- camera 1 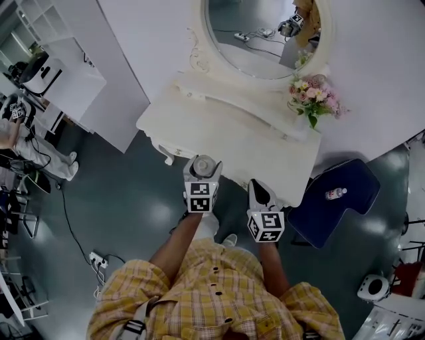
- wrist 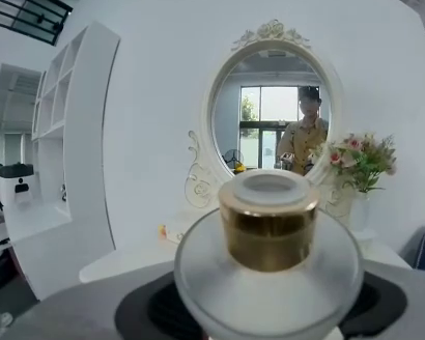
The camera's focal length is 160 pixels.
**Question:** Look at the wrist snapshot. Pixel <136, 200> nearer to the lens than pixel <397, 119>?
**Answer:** no

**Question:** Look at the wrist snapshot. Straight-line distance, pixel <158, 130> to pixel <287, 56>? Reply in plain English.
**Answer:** The segment joining pixel <158, 130> and pixel <287, 56> has a length of 0.625 metres.

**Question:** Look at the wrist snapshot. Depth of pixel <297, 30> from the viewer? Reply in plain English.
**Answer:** The depth of pixel <297, 30> is 0.437 metres.

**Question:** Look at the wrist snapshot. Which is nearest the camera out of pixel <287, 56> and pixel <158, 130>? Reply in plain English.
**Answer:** Between pixel <287, 56> and pixel <158, 130>, the one more in the foreground is pixel <287, 56>.

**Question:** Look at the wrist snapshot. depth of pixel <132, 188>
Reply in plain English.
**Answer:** Pixel <132, 188> is at a depth of 0.820 metres.

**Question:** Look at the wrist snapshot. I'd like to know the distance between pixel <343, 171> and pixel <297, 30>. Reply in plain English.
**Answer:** A straight line from pixel <343, 171> to pixel <297, 30> would be 0.585 metres long.

